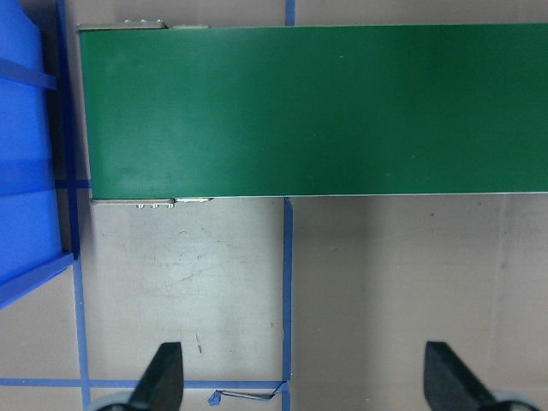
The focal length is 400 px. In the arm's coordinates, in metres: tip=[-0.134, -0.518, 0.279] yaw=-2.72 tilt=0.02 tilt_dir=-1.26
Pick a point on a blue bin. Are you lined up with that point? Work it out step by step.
Blue bin: pixel (32, 259)
Spot straight below the gripper: (288, 234)
Gap right in the image ≈ -0.252 m
Gap up in the image ≈ -0.010 m
Image right, in the arm's axes = (cos(yaw), sin(yaw)) = (cos(-2.72), sin(-2.72)) = (-0.912, -0.409)
Image up, in the arm's axes = (-sin(yaw), cos(yaw)) = (0.409, -0.912)
Move = gap right * image right + gap up * image up = -0.252 * (-0.912, -0.409) + (-0.010) * (0.409, -0.912) = (0.226, 0.112) m
New position = tip + move = (-0.134, -0.518) + (0.226, 0.112) = (0.092, -0.406) m
Length of the move = sqrt(0.226^2 + 0.112^2) = 0.252 m
Lined up (within 0.02 m)? 0.252 >= 0.02, so no
